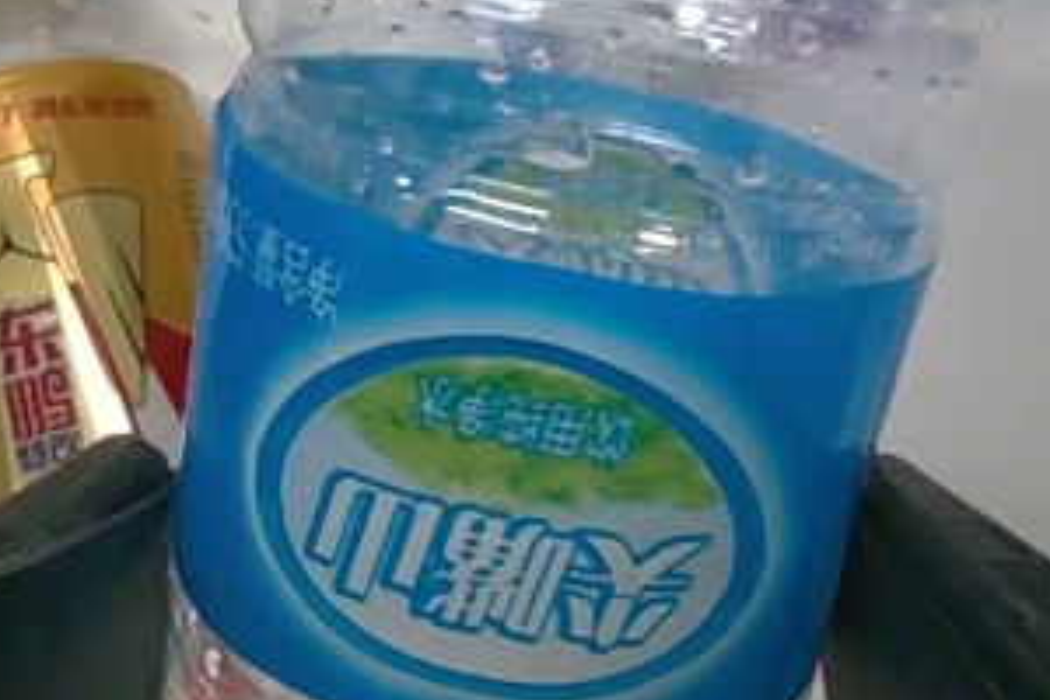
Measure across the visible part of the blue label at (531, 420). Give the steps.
True span ~ 5.1 cm
Opposite edges: (198, 386), (866, 456)
Span in pixels = sqrt((866 - 198)**2 + (456 - 386)**2) = 672 px
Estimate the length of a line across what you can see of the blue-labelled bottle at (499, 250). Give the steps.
True span ~ 5.2 cm
Opposite edges: (217, 197), (908, 328)
Span in pixels = sqrt((908 - 217)**2 + (328 - 197)**2) = 703 px
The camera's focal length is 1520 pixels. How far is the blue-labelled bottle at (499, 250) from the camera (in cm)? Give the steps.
Distance from the camera = focal length * true span / span in pixels = 1520 * 5.2 / 703 = 11.2 cm
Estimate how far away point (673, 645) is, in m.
0.112
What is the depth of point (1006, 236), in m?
0.334
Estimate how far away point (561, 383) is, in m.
0.103
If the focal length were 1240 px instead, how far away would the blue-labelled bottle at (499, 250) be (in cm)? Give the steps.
Distance from the camera = focal length * true span / span in pixels = 1240 * 5.2 / 703 = 9.2 cm
